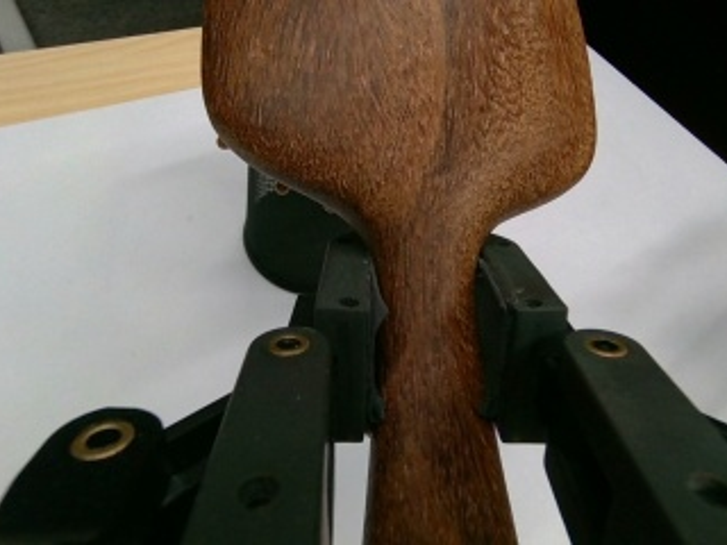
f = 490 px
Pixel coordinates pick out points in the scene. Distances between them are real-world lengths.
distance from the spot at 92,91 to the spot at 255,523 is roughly 408 mm
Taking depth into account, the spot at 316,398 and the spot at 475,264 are 46 mm apart.
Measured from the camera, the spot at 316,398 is 64 mm away.
